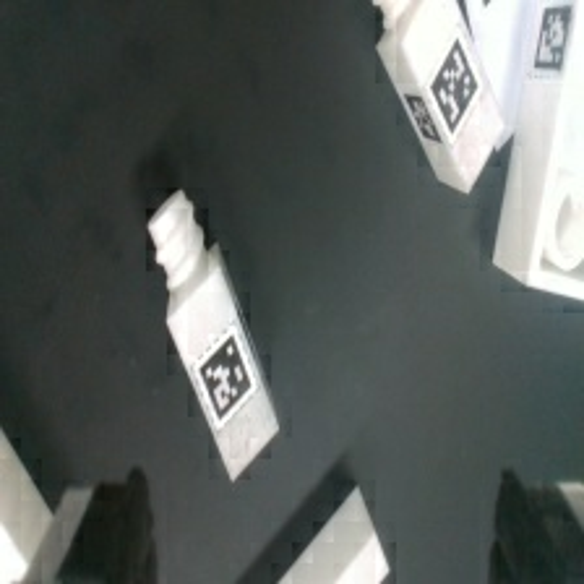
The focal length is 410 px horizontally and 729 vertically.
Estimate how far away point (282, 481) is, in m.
0.262
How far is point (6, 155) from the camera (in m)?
0.198
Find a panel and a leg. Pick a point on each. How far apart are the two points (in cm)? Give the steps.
Panel: pixel (548, 209), depth ≈ 24.3 cm
Leg: pixel (209, 340), depth ≈ 20.6 cm
Difference across the image ≈ 19.6 cm
Depth difference = 24.3 - 20.6 = 3.7 cm
Distance = sqrt(difference across the image^2 + depth difference^2) = sqrt(19.6^2 + 3.7^2) = 19.9 cm
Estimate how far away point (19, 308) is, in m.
0.210
